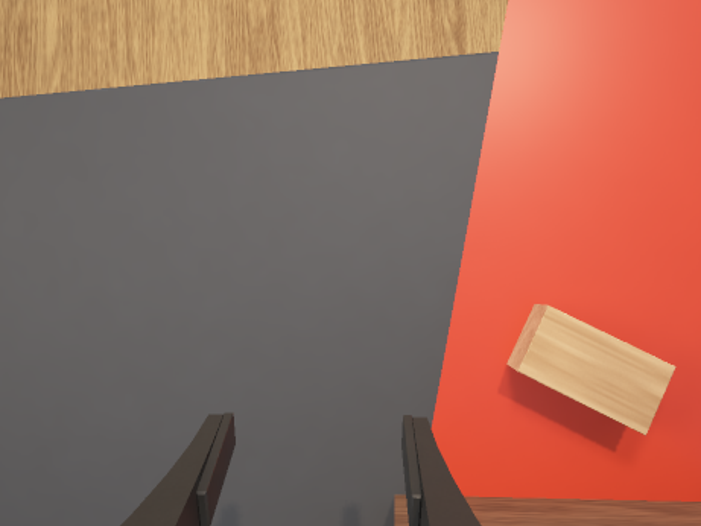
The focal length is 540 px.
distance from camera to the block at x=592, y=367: 22 cm
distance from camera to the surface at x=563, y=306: 24 cm
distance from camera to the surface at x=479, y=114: 25 cm
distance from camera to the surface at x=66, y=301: 27 cm
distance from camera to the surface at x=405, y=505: 24 cm
